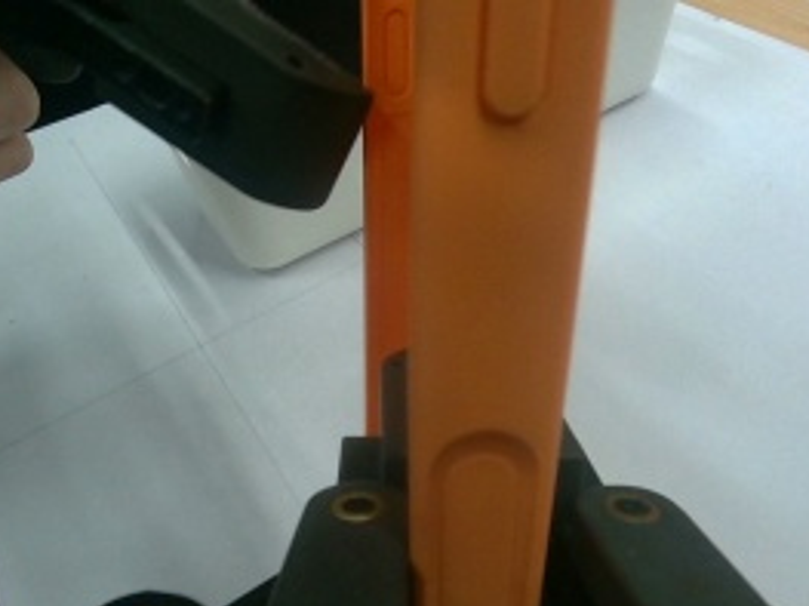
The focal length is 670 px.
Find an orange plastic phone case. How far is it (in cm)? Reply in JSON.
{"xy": [512, 56], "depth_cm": 4.8}
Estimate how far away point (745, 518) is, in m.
0.225
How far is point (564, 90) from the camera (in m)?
0.049
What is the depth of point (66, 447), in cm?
27.7
